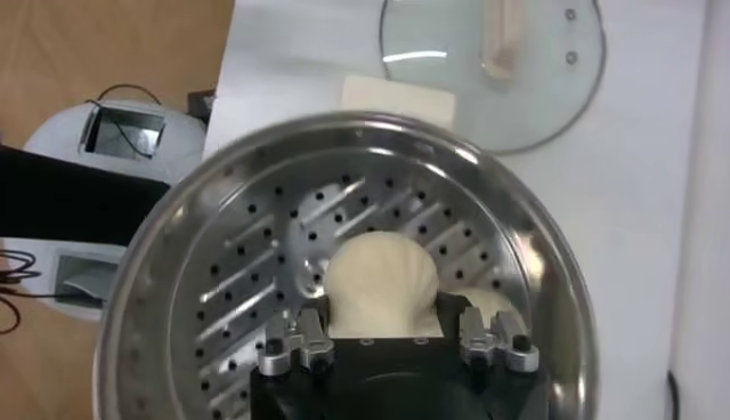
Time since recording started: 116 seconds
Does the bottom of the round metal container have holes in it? Yes, many small holes.
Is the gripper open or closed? Open, with its jaws apart.
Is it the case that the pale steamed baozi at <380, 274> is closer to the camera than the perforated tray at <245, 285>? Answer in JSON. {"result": true}
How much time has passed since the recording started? 116 seconds have passed since the recording started.
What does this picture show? A black gripper is at a pale, bun-like item inside a round metal steamer on a white table, with a clear lid lying nearby.
